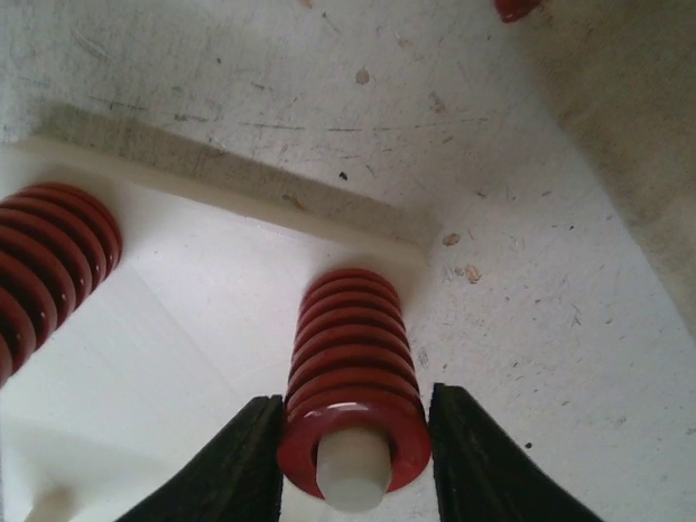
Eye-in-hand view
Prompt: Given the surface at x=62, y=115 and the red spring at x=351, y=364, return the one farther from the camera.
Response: surface at x=62, y=115

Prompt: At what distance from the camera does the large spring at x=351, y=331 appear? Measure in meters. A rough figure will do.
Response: 0.09

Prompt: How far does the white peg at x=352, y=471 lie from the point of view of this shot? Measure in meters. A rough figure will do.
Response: 0.07

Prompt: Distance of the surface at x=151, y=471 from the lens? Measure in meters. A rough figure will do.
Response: 0.16

